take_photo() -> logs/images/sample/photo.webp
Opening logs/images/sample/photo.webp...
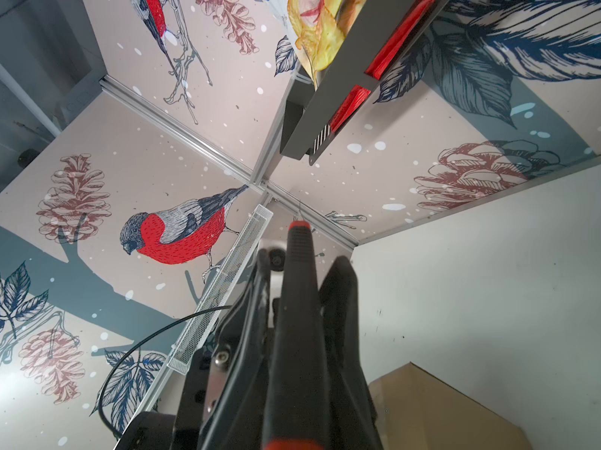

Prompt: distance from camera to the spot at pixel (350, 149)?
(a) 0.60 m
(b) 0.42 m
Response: (a)

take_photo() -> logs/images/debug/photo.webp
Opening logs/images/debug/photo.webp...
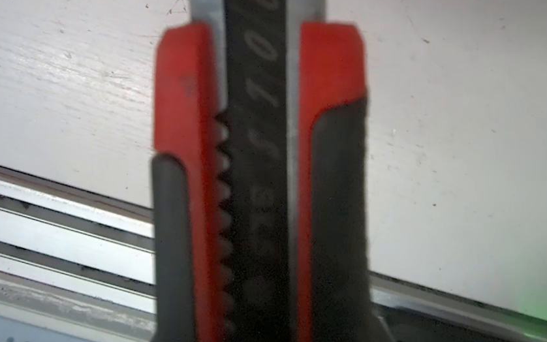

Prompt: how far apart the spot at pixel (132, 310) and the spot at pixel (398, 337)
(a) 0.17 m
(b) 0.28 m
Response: (a)

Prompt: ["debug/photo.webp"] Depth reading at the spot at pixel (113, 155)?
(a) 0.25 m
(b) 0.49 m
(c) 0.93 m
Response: (a)

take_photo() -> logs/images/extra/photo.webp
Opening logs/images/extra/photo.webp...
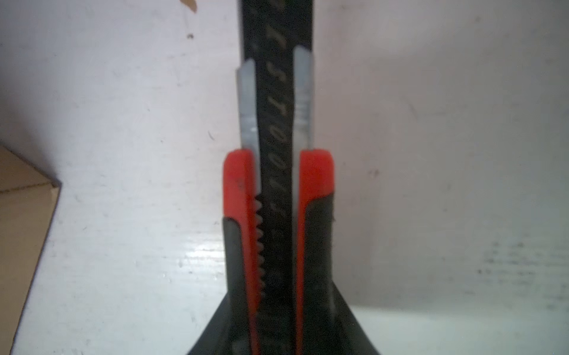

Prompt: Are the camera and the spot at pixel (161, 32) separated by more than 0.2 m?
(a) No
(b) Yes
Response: (a)

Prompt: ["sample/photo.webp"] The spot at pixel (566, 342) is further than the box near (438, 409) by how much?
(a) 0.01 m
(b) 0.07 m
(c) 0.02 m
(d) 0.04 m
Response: (b)

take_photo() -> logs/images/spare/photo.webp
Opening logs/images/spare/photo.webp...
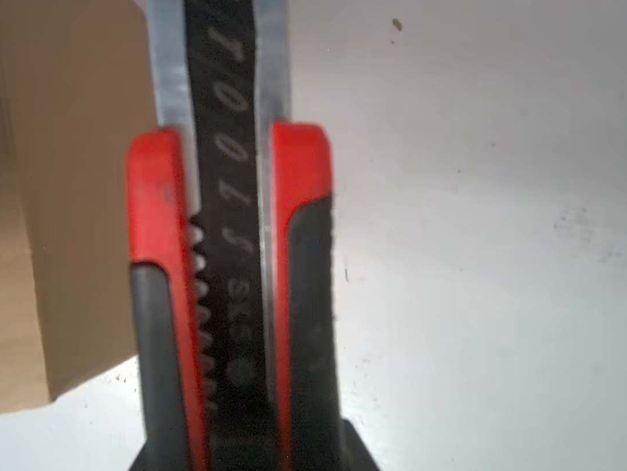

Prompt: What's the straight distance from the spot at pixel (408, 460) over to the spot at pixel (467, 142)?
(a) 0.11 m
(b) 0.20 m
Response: (b)

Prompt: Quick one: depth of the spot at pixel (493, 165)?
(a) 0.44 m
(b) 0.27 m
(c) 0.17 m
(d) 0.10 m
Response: (b)

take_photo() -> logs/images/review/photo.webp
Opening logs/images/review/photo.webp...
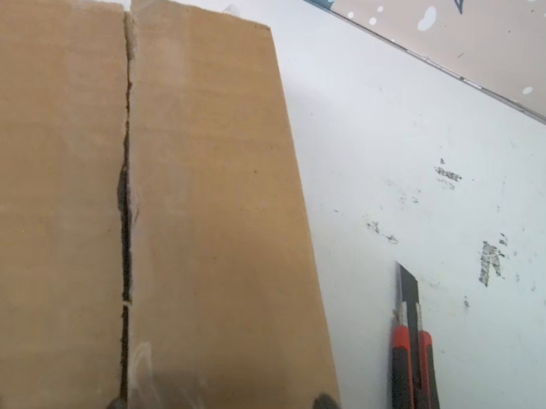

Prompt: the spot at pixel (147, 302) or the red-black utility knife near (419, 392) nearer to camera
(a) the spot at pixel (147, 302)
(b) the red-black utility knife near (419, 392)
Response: (a)

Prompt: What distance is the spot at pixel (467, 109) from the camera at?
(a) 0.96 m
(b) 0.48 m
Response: (b)

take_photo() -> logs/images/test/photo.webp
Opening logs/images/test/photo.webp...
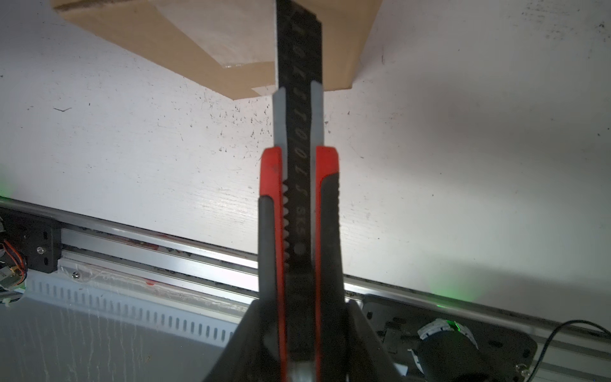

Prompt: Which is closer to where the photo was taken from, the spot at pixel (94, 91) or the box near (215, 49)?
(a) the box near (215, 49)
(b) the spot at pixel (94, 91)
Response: (a)

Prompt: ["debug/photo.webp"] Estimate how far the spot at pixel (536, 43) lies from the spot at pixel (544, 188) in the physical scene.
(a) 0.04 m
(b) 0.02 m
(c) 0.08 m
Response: (c)

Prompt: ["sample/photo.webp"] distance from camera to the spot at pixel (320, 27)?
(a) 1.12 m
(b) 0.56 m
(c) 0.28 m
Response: (c)

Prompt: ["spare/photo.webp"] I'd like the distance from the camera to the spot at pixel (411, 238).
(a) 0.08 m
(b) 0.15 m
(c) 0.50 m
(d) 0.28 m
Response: (d)

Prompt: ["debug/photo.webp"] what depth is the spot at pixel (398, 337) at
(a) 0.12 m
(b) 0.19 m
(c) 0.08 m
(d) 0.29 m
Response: (d)

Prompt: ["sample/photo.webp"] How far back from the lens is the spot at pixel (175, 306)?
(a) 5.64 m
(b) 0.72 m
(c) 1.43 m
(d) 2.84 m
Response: (b)

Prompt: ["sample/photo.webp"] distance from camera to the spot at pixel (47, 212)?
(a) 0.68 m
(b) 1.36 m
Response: (a)

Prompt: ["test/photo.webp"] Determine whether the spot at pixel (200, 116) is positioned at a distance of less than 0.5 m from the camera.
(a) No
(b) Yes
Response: (b)

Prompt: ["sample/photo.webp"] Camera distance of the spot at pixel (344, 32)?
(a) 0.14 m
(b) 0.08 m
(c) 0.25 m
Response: (c)

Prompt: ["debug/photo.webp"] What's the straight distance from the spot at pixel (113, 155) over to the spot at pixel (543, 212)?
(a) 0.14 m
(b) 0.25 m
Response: (b)

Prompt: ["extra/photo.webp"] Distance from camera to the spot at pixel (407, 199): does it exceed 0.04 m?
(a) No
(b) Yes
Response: (b)

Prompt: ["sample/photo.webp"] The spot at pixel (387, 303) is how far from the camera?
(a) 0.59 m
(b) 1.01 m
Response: (a)

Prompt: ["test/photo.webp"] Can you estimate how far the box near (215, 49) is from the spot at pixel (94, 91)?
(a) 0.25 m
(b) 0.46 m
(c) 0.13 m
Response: (a)

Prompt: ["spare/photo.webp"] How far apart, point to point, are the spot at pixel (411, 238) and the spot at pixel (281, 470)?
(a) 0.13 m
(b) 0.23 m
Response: (b)

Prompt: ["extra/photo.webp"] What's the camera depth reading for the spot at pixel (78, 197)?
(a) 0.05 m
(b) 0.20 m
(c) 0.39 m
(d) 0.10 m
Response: (d)

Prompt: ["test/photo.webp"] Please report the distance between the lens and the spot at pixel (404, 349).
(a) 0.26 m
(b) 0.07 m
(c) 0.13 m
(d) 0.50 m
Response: (a)

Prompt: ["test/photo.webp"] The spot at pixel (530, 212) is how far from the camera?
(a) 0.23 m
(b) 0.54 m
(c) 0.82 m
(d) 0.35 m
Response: (a)

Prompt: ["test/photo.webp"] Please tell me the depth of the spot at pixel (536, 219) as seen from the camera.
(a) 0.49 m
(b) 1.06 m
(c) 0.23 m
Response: (c)

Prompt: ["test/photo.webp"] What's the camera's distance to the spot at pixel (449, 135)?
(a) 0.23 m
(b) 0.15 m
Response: (a)

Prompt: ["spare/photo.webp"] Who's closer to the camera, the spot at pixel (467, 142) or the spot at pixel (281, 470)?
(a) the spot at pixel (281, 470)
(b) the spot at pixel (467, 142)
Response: (a)

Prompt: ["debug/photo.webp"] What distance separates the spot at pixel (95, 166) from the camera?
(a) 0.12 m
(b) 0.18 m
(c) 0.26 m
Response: (c)

